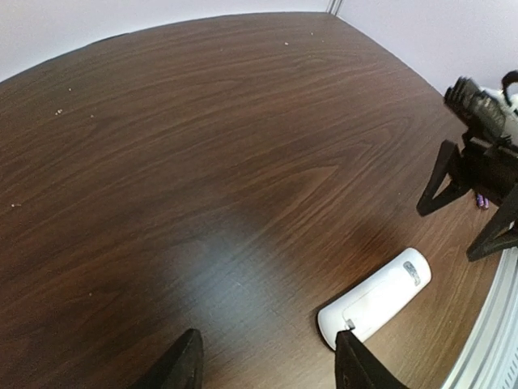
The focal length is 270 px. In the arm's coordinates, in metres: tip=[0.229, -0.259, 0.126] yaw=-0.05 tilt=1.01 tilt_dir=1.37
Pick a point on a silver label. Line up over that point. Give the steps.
Silver label: at (407, 265)
Where the gripper would land: (234, 351)
Error right in the picture ≈ 0.166 m
Error up in the picture ≈ 0.073 m
Picture right, in the arm's axes = (cos(yaw), sin(yaw)) = (cos(-0.05), sin(-0.05)) = (0.999, -0.050)
Picture up, in the arm's axes = (-sin(yaw), cos(yaw)) = (0.050, 0.999)
Move = error right × picture right + error up × picture up = 0.166 × (0.999, -0.050) + 0.073 × (0.050, 0.999) = (0.169, 0.065) m
New position = tip + move = (0.229, -0.259) + (0.169, 0.065) = (0.398, -0.194) m
Distance to move = √(0.169² + 0.065²) = 0.181 m
Lined up before moving (within 0.02 m)? 0.181 ≥ 0.02, so no
